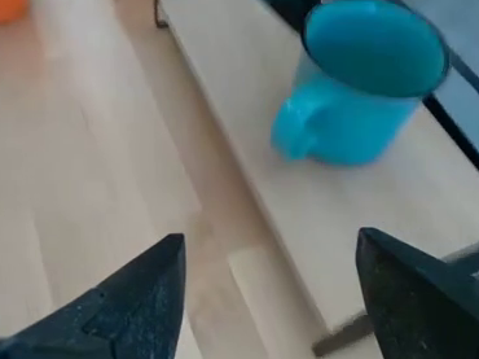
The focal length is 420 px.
### To shove the blue mug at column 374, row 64 toward the middle of the image, which side of it do you press on, right or left?
right

### Which half of the photo, left or right, would you crop off to get rid of the blue mug?
right

